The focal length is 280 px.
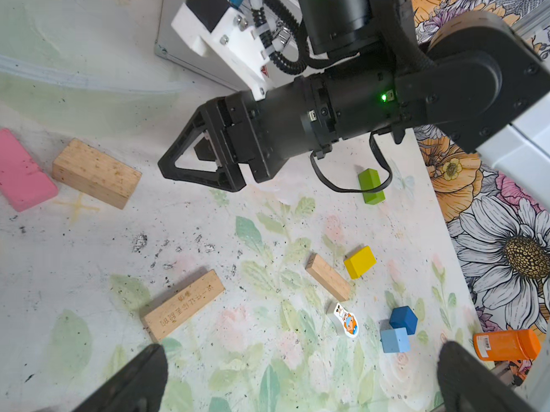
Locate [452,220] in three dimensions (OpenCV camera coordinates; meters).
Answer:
(0.527, 0.040, 0.776)

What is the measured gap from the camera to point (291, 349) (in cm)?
33.8

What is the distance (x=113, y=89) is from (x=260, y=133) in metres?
0.219

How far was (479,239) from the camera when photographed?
2.342 feet

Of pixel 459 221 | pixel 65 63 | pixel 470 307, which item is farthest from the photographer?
pixel 459 221

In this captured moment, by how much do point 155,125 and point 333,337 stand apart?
34.0 cm

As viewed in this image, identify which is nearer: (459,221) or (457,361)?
(457,361)

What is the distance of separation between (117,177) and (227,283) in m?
0.149

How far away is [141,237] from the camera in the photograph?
0.972 feet

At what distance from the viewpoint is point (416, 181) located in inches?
27.85

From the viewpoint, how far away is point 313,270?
387mm

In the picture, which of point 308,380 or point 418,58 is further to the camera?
point 308,380

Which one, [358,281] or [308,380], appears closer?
[308,380]

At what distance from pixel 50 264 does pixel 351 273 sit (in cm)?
35.8

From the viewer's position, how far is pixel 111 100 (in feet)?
1.088

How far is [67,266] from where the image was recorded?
257mm

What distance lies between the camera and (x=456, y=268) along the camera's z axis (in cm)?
65.8

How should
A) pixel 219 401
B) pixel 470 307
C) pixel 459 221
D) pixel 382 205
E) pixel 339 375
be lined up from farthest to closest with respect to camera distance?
pixel 459 221 → pixel 470 307 → pixel 382 205 → pixel 339 375 → pixel 219 401

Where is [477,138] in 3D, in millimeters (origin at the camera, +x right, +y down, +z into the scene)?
(135, -42, 172)

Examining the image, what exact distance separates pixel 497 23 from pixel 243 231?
30.1 cm

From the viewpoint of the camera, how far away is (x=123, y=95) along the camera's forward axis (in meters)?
0.340

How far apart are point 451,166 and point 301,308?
0.703 m

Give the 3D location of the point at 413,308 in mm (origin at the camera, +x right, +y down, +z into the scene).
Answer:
(261, 180, 501)
